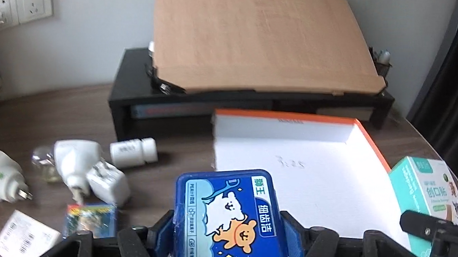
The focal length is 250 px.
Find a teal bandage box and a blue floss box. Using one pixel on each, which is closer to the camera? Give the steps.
Teal bandage box: pixel (424, 186), depth: about 15.4 cm
Blue floss box: pixel (230, 239), depth: about 11.8 cm
Depths: 11.8 < 15.4
Closer: blue floss box
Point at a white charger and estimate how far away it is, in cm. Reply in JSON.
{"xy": [107, 181], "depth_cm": 23.6}
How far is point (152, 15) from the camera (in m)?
0.40
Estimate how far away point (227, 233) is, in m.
0.12
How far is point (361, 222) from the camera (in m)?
0.28
